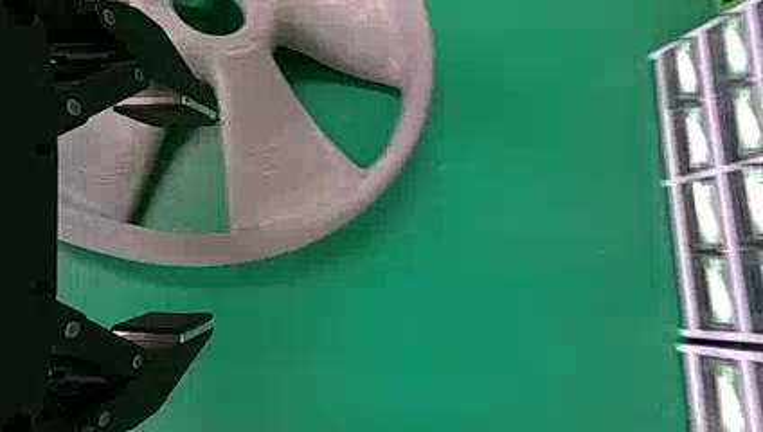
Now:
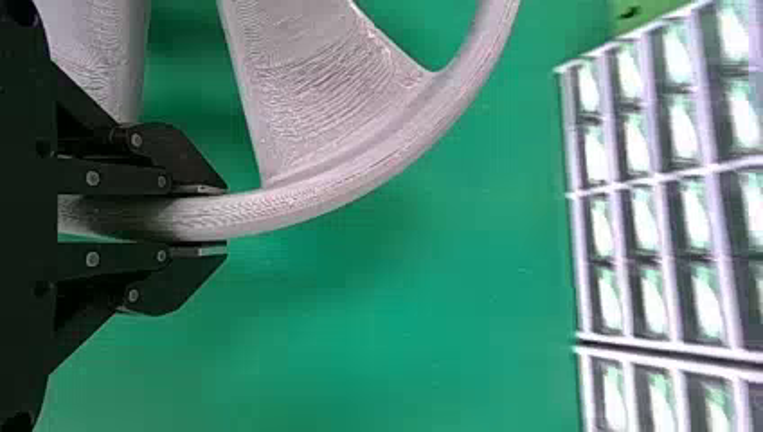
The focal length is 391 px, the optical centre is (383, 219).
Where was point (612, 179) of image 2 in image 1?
[716, 161]
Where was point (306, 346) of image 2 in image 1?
[396, 305]
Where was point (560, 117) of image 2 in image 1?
[657, 102]
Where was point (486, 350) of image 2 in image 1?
[575, 332]
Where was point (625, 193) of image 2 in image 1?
[731, 175]
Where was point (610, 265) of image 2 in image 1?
[720, 254]
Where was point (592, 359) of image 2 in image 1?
[701, 357]
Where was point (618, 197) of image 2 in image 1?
[723, 180]
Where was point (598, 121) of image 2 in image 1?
[698, 103]
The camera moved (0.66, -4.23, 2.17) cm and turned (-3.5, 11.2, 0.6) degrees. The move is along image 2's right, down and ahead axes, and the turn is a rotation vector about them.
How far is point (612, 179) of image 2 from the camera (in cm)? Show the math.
Match in image 1: (716, 161)
Lens distortion: small
With the camera's turn undone = (716, 161) rotated by (3.5, -11.2, -0.6) degrees = (604, 143)
Shift in y = 143 − 179 = -36 px
Pixels from centre = 143 − 219 = -76 px
Depth = (focal length × move down − pixels from centre × move ahead) ÷ shift = (391 × (-4.23) − (-76) × 2.17) ÷ (-36) = (-1653.93 − (-164.92)) ÷ (-36) = -1489.01 ÷ (-36) = 41.4 cm
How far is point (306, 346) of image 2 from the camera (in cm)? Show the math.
Match in image 1: (396, 305)
Lens distortion: small
With the camera's turn undone = (396, 305) rotated by (3.5, -11.2, -0.6) degrees = (320, 281)
Shift in y = 281 − 346 = -65 px
Pixels from centre = 281 − 219 = 62 px
Depth = (focal length × move down − pixels from centre × move ahead) ÷ shift = (391 × (-4.23) − 62 × 2.17) ÷ (-65) = (-1653.93 − 134.54) ÷ (-65) = -1788.47 ÷ (-65) = 27.5 cm
